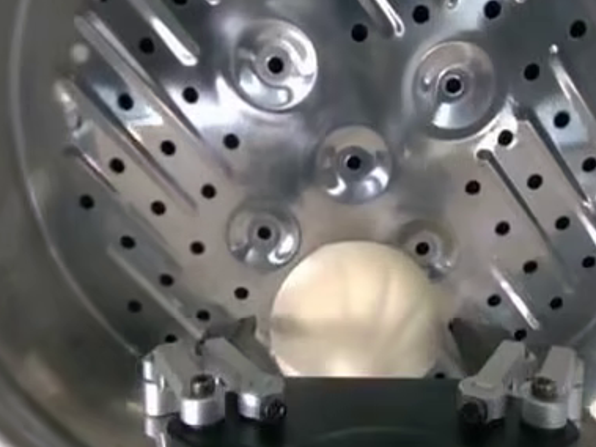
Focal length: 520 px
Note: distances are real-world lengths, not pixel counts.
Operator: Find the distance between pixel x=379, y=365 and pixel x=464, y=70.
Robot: 5.2 inches
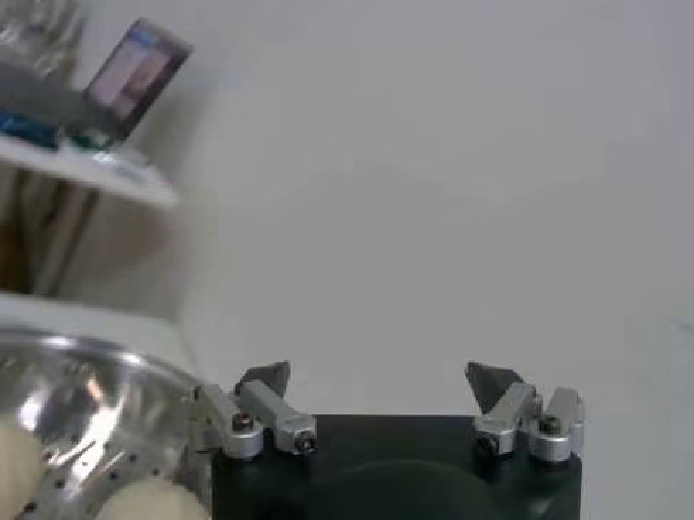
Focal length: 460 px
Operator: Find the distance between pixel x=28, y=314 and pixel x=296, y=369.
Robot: 16.4 inches
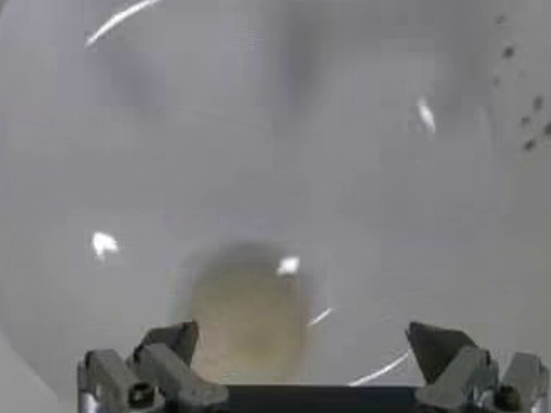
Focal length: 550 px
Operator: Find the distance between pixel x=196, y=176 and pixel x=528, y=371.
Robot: 8.9 inches
